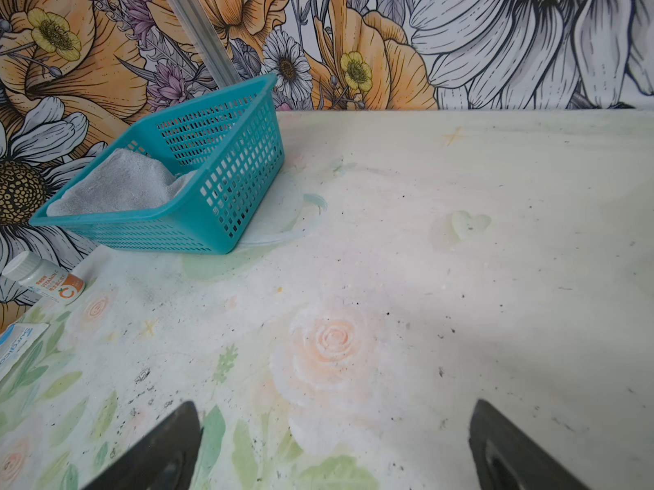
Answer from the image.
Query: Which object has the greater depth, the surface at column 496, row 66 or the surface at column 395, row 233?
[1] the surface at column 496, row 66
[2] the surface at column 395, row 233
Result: 1
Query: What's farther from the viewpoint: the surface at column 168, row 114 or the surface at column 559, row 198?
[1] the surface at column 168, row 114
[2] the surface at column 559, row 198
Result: 1
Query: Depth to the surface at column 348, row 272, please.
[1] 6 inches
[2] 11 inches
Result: 2
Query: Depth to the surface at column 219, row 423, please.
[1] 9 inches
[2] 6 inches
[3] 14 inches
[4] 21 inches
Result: 1
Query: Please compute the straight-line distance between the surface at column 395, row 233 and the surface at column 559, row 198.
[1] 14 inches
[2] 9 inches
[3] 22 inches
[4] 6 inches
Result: 4
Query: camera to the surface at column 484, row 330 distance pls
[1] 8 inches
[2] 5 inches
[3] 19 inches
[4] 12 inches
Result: 1
